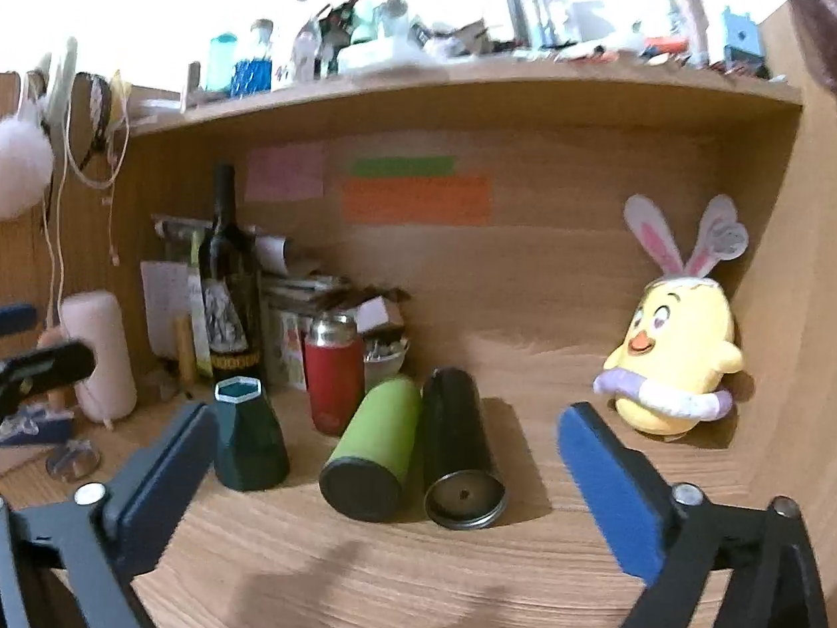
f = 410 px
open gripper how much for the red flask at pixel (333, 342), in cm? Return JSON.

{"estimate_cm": 6.1}

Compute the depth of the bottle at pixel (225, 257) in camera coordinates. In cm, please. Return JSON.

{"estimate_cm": 45.5}

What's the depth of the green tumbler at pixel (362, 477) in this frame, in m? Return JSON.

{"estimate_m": 0.288}

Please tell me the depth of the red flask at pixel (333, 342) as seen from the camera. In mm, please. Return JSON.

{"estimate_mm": 407}

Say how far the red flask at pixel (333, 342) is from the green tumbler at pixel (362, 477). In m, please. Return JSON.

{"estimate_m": 0.153}

